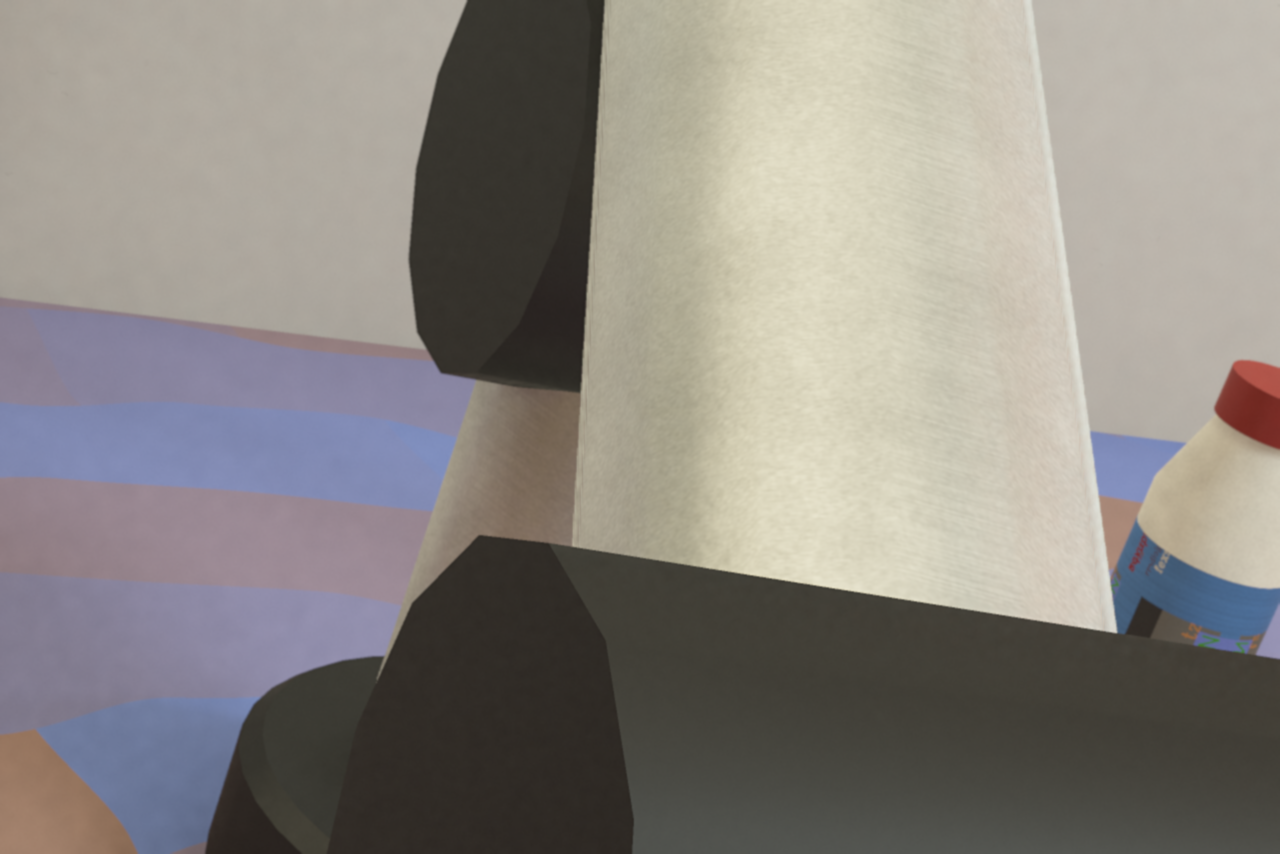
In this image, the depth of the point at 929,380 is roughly 32.0 cm.
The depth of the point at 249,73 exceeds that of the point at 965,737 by 55.6 cm.
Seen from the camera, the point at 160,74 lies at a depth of 80.9 cm.
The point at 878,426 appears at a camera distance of 31.2 cm.
